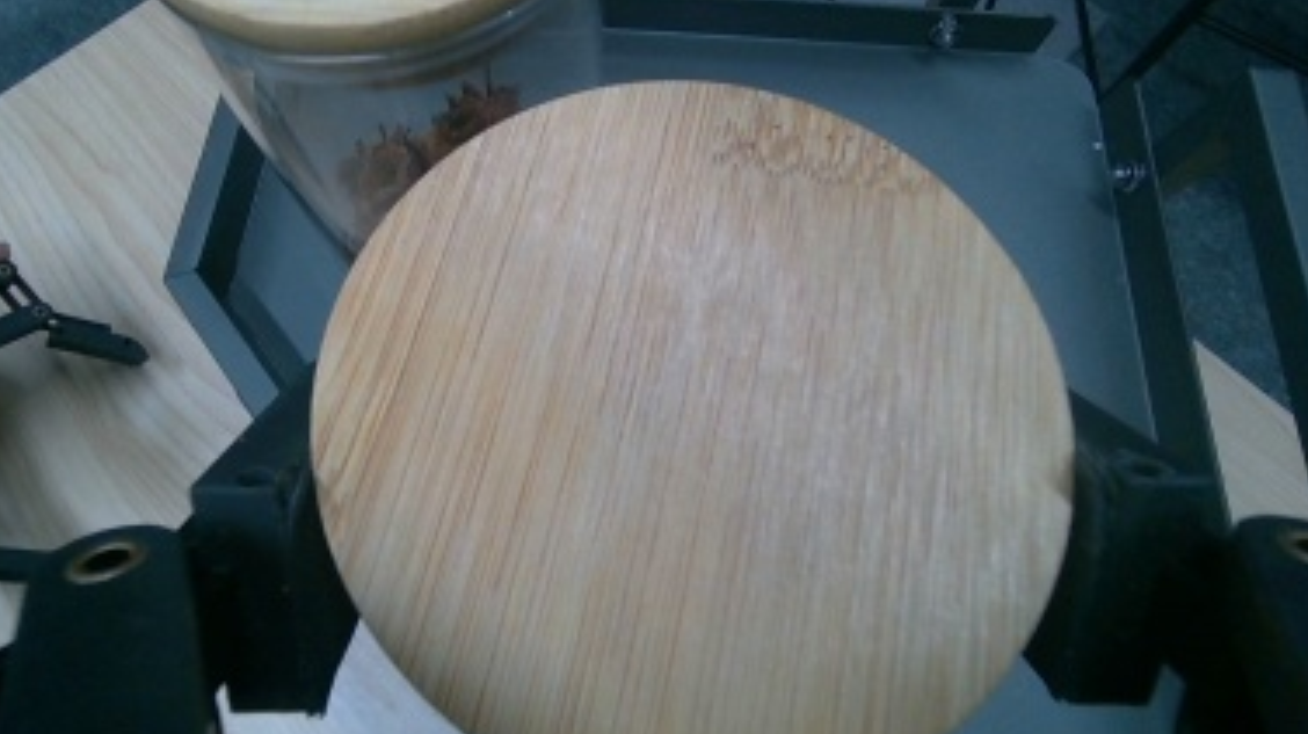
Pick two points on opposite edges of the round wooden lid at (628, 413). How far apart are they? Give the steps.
Actual span ≈ 6.2 cm
Edges: (314, 413), (1066, 413)
Span in pixels = 1066 − 314 = 752 px
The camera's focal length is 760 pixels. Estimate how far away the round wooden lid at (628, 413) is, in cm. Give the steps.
Distance from the camera = focal length × actual span ÷ span in pixels = 760 × 6.2 ÷ 752 = 6.3 cm
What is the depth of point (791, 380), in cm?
6.3
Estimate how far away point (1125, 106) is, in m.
0.252
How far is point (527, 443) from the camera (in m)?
0.061
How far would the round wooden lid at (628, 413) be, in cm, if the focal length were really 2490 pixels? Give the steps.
Distance from the camera = focal length × actual span ÷ span in pixels = 2490 × 6.2 ÷ 752 = 20.5 cm
